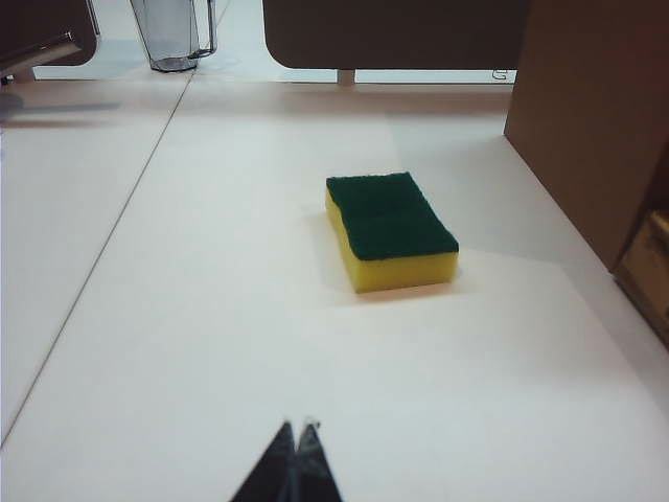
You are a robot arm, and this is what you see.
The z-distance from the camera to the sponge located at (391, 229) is 319 millimeters.
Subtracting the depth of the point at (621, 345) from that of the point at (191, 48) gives 357 millimeters.
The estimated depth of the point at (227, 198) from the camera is 397 millimeters.
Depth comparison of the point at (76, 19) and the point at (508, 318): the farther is the point at (76, 19).
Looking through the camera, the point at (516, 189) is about 426 millimeters away.
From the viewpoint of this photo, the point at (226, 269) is 325 millimeters away.
